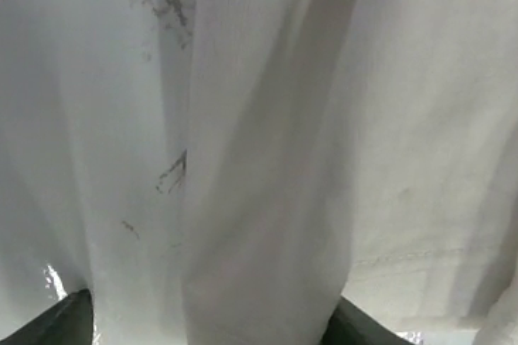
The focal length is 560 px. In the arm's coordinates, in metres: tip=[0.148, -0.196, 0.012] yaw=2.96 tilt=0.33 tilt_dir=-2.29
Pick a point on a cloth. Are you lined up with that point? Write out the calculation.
Cloth: at (419, 101)
Going straight down, the gripper lands at: (199, 303)
Offset right in the image ≈ 0.051 m
Offset up in the image ≈ 0.053 m
Image right, in the arm's axes = (cos(yaw), sin(yaw)) = (cos(2.96), sin(2.96)) = (-0.984, 0.181)
Image up, in the arm's axes = (-sin(yaw), cos(yaw)) = (-0.181, -0.984)
Move = offset right × image right + offset up × image up = 0.051 × (-0.984, 0.181) + 0.053 × (-0.181, -0.984) = (-0.060, -0.043) m
New position = tip + move = (0.148, -0.196) + (-0.060, -0.043) = (0.088, -0.239) m
Length of the move = √((-0.060)² + (-0.043)²) = 0.074 m
Lined up (within 0.02 m)? 0.074 ≥ 0.02, so no
